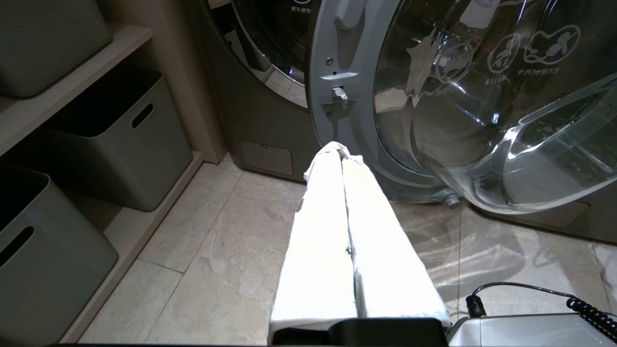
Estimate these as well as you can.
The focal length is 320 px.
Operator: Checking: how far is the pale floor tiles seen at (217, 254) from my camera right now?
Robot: 36 inches
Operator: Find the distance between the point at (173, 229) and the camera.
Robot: 38 inches
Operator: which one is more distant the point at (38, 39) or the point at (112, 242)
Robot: The point at (112, 242)
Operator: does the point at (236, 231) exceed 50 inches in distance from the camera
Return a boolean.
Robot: False
